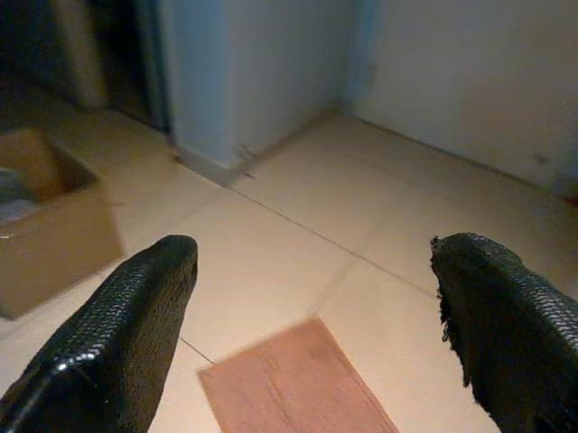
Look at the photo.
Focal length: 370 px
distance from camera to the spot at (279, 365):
32.8 inches
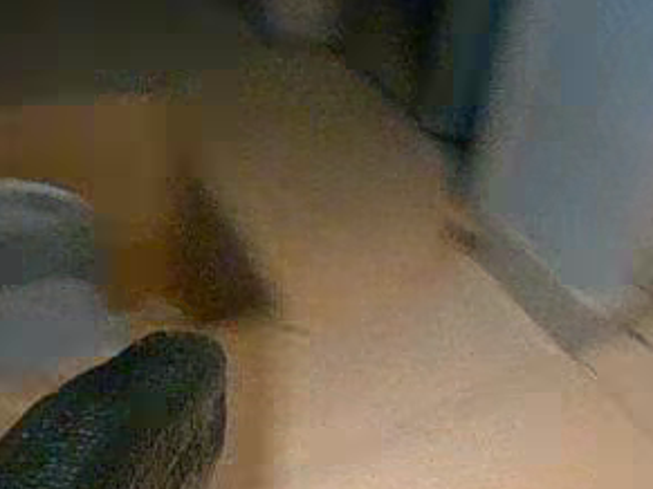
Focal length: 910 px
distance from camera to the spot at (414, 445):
38.0 inches
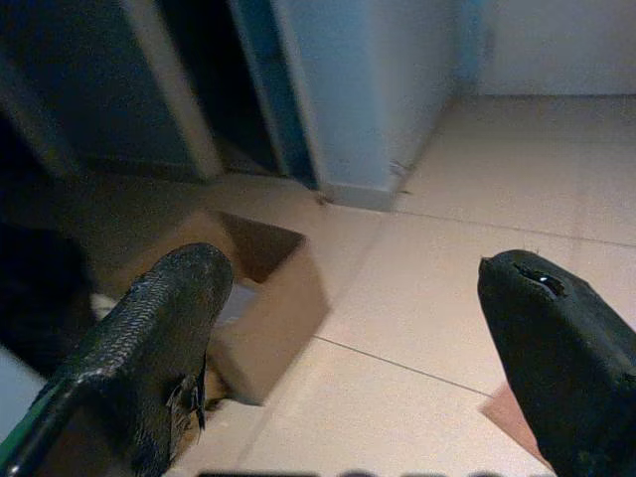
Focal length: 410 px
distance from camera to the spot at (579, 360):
2.6 inches
